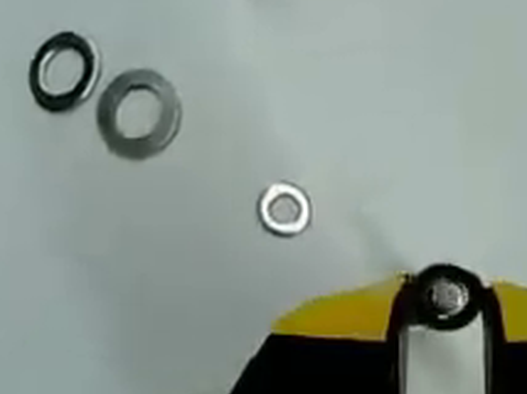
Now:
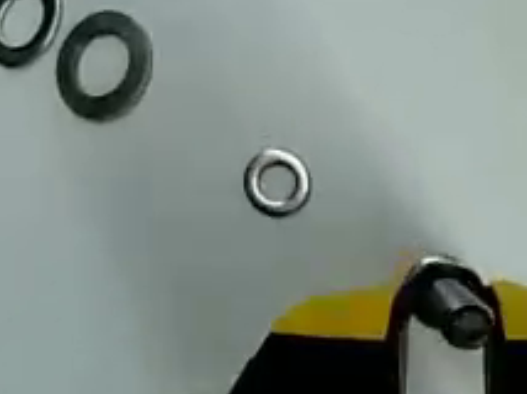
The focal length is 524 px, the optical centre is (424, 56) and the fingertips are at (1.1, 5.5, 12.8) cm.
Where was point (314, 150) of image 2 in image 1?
[317, 184]
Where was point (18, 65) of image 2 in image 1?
[60, 109]
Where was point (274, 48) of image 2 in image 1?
[281, 103]
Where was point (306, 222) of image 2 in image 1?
[309, 242]
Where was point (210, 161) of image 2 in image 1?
[229, 192]
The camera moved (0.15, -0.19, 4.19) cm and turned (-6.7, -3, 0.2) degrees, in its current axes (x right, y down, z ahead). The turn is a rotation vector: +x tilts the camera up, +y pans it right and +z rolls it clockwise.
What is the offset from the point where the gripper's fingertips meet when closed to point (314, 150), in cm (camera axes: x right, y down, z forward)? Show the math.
Match in image 1: (317, 184)
Lens distortion: too large to triangulate
Depth ≈ 14.6 cm
Right of the camera ≈ -3.2 cm
Down from the camera ≈ 2.7 cm
From the fingertips = (right, down, depth) − fingertips = (-3.2, 2.7, 14.6) − (1.1, 5.5, 12.8) = (-4.3, -2.8, 1.8) cm
Between the fingers? no
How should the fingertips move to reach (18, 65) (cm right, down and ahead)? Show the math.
Match in image 1: (60, 109)
Lens distortion: too large to triangulate
Depth ≈ 13.9 cm
Right of the camera ≈ -13.9 cm
Down from the camera ≈ 0.3 cm
From the fingertips = (right, down, depth) − fingertips = (-13.9, 0.3, 13.9) − (1.1, 5.5, 12.8) = (-15.0, -5.2, 1.1) cm
Between the fingers? no
